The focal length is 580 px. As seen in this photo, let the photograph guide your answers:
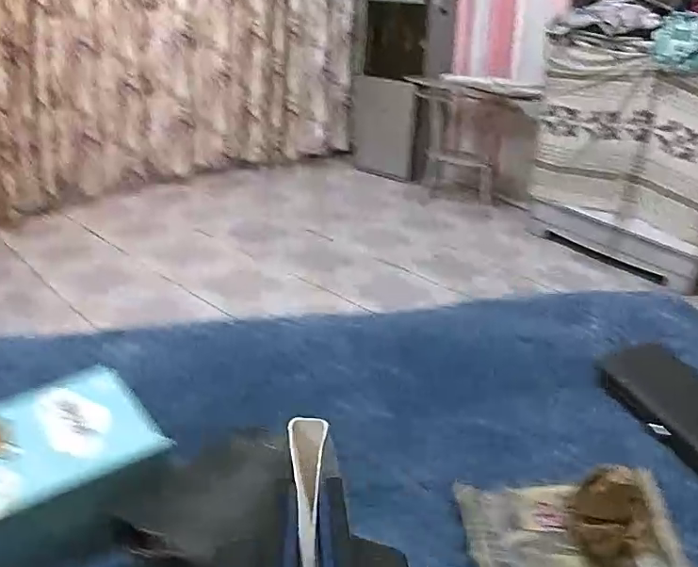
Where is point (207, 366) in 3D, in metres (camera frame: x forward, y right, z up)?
(0.370, -0.092, -0.054)

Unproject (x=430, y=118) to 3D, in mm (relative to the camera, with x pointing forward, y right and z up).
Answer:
(2731, 396, 804)

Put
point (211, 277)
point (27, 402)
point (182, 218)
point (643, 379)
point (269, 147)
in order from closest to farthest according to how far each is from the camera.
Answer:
point (27, 402) < point (643, 379) < point (211, 277) < point (182, 218) < point (269, 147)

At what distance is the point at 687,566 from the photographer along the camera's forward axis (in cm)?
24.7

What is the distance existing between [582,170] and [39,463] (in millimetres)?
2166

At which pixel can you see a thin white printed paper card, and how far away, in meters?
[307, 481], 0.110 meters

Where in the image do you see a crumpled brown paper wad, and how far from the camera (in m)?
(604, 510), 0.253 m

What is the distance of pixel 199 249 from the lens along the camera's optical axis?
1.910 metres

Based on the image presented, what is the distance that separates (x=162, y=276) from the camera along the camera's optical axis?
1702 millimetres

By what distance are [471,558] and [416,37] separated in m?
2.742

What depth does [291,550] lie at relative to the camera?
0.088 metres

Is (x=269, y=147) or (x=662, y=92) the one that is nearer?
(x=662, y=92)

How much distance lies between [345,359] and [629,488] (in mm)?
205

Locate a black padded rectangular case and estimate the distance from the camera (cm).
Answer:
[689,420], 34.7 cm

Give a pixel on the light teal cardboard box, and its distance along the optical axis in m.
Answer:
(48, 458), 0.230 m

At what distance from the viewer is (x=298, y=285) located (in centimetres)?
169.4

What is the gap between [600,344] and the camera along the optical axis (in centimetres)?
43.6

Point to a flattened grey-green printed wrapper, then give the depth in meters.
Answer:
(580, 557), 0.255 meters

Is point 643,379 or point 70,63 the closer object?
point 643,379

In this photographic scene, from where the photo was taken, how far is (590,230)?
210.4 centimetres

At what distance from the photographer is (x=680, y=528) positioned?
0.899ft

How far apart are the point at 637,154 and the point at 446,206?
895mm

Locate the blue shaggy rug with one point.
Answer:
(213,359)
